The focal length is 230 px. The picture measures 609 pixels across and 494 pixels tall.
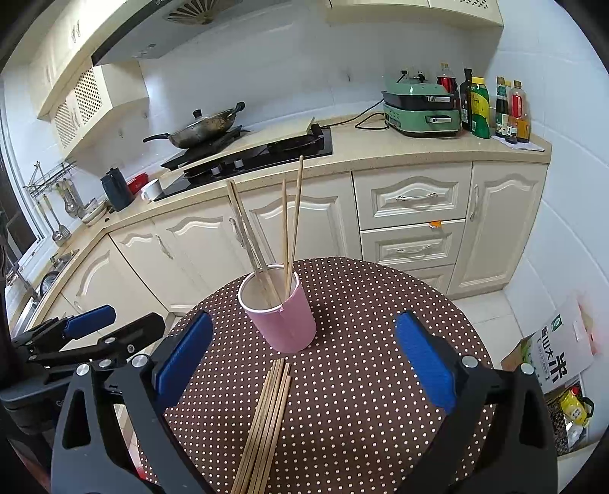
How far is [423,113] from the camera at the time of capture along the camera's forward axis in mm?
603

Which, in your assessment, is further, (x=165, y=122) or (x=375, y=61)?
(x=165, y=122)

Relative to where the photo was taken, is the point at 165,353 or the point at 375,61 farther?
the point at 375,61

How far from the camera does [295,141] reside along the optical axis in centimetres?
81.4

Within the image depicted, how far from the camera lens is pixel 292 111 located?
103.8 centimetres

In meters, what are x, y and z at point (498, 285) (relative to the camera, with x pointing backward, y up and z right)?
(-0.917, -0.201, 1.033)

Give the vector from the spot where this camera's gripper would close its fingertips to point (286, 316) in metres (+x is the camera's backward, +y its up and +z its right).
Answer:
(-0.138, -0.044, -0.022)

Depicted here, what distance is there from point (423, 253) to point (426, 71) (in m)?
0.899

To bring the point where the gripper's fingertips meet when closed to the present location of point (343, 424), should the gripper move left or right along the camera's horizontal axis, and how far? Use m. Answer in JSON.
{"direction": "right", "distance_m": 0.046}

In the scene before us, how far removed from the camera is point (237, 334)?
1.207 ft

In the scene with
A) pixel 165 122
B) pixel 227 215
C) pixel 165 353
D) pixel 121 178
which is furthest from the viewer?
pixel 165 122

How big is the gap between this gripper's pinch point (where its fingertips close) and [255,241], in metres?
0.201

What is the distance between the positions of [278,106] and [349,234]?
2.494 ft

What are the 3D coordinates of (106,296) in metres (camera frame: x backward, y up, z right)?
(-0.865, -0.253, -1.010)

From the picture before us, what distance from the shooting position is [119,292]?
0.956 meters

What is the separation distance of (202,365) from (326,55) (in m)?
1.240

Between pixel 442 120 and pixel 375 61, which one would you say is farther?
pixel 375 61

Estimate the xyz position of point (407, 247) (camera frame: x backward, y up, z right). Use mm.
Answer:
(-811, -1, 382)

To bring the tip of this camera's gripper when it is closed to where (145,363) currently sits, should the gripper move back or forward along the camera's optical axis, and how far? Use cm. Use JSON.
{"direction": "back", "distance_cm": 6.5}

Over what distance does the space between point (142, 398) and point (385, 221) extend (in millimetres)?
782

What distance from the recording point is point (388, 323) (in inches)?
12.55

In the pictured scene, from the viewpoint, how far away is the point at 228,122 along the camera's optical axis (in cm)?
83.3

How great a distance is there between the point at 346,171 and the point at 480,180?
46.3cm

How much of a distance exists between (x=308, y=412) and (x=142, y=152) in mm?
1676

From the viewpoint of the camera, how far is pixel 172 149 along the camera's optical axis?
3.917ft

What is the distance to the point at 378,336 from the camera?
0.309 metres

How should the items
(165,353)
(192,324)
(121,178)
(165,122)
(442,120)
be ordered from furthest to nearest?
(165,122) > (121,178) > (442,120) > (192,324) > (165,353)
